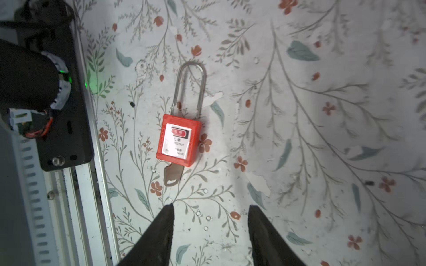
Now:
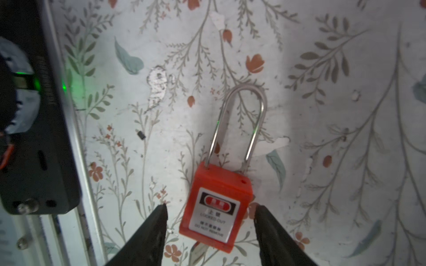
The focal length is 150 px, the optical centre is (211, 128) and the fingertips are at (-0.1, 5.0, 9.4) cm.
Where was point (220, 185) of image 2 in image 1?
[178, 120]
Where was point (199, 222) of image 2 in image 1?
[168, 147]
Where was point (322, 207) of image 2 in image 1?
[251, 135]
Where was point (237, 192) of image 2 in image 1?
[189, 123]
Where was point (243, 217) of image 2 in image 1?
[197, 145]
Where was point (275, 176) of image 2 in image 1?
[218, 118]
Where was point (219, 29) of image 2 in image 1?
[174, 35]
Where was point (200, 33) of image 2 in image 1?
[164, 38]
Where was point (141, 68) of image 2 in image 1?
[131, 63]
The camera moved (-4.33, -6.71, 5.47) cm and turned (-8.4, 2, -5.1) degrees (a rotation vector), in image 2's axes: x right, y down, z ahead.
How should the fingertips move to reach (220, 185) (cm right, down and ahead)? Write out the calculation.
Match in image 1: (178, 120)
Lens distortion: small
Corrected for the turn = (178, 120) rotated by (8.4, -2, 5.1) degrees = (174, 94)
Parallax in y = 94 - 185 = -91 px
Pixels from centre = 94 - 128 = -34 px
Depth = (focal length * move down - pixels from centre * move ahead) / parallax = (150 * (-6.71) - (-34) * 5.47) / (-91) = (-1006.5 - (-185.98)) / (-91) = -820.52 / (-91) = 9.0 cm
Right of the camera = (x - centre x) * depth / focal length = (220 - 211) * 9.0 / 150 = 0.5 cm
Down from the camera = (y - centre y) * depth / focal length = (185 - 128) * 9.0 / 150 = 3.4 cm
From the fingertips = (right, down, depth) - fingertips = (0.5, 3.4, 9.0) - (-0.1, 5.0, 9.4) = (0.6, -1.6, -0.4) cm
Between the fingers? maybe
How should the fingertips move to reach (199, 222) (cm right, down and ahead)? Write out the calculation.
Match in image 1: (168, 147)
Lens distortion: small
Corrected for the turn = (168, 147) rotated by (8.4, -2, 5.1) degrees = (162, 121)
Parallax in y = 121 - 222 = -101 px
Pixels from centre = 121 - 128 = -7 px
Depth = (focal length * move down - pixels from centre * move ahead) / parallax = (150 * (-6.71) - (-7) * 5.47) / (-101) = (-1006.5 - (-38.29)) / (-101) = -968.21 / (-101) = 9.6 cm
Right of the camera ~ -0.8 cm
Down from the camera ~ 5.7 cm
From the fingertips = (right, down, depth) - fingertips = (-0.8, 5.7, 9.6) - (-0.1, 5.0, 9.4) = (-0.7, 0.7, 0.2) cm
Between the fingers? yes
